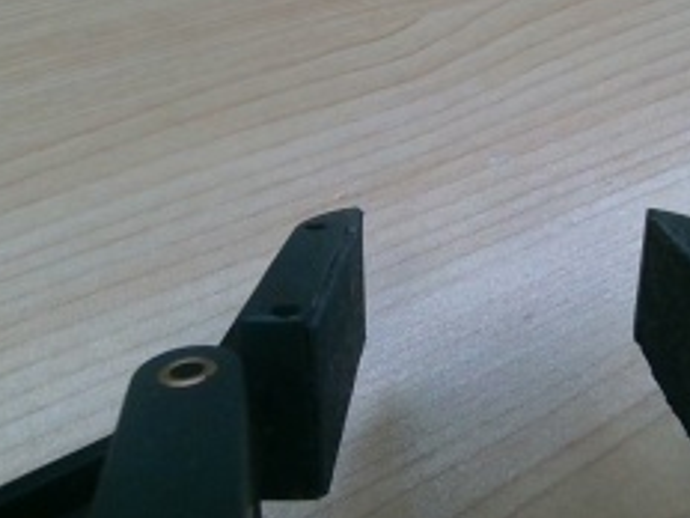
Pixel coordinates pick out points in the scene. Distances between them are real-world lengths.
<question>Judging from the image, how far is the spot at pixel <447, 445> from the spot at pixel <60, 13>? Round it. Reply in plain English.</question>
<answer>Just about 17 centimeters.</answer>
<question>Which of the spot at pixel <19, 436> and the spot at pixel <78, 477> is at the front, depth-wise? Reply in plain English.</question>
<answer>The spot at pixel <78, 477>, I think.</answer>
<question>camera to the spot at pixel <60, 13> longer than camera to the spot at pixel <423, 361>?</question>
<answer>Yes.</answer>
